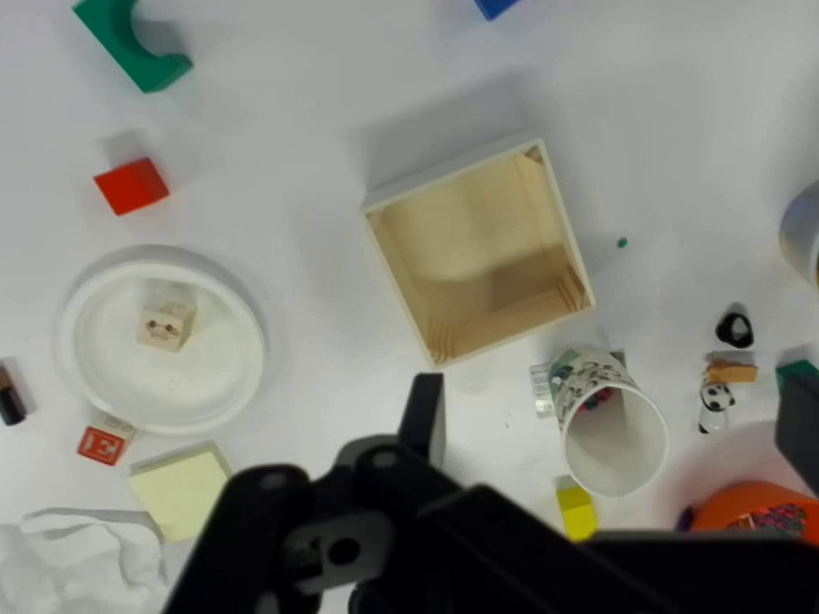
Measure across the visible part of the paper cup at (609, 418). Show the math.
Real size ≈ 11.7 cm
Endpoints: (593, 346), (627, 495)
Size in the image = √((627 - 593)² + (495 - 346)²) = 153 px
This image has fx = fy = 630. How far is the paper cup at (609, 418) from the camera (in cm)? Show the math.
Depth = focal length × real size / size in the image = 630 × 11.7 / 153 = 48.2 cm
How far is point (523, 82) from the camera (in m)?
0.45
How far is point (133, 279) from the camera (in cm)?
48.4
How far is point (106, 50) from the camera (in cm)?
42.2
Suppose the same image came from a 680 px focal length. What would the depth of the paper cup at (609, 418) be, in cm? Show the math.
Depth = focal length × real size / size in the image = 680 × 11.7 / 153 = 52.0 cm
